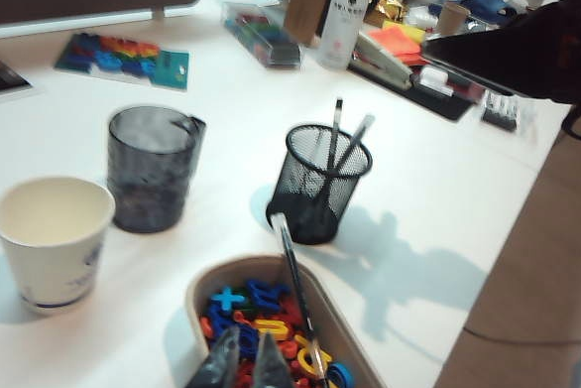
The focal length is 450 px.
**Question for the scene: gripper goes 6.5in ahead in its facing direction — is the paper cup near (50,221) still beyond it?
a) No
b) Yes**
b) Yes

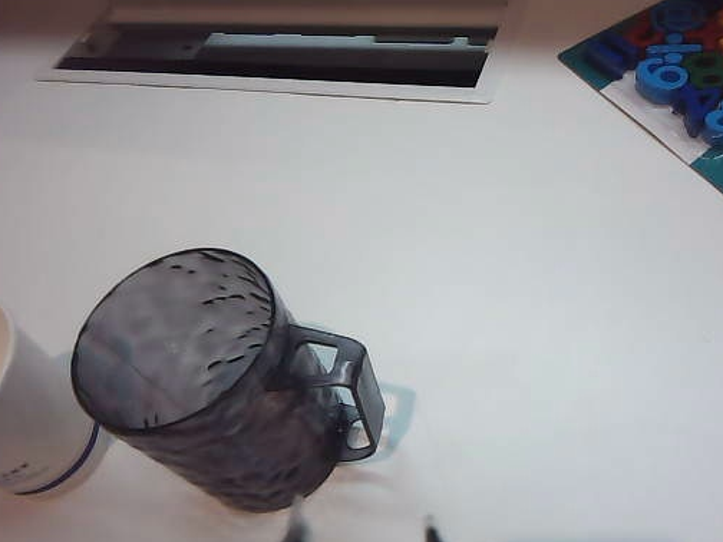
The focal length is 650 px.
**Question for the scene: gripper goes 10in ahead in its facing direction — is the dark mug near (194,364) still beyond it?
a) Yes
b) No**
b) No

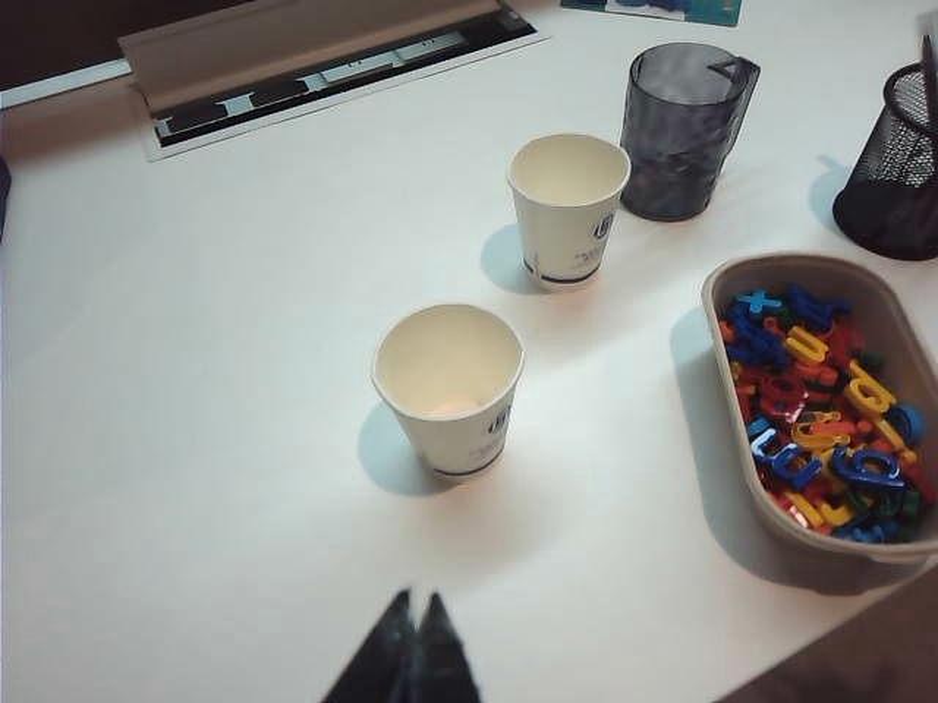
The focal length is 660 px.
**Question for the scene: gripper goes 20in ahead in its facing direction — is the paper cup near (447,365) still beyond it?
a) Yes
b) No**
b) No

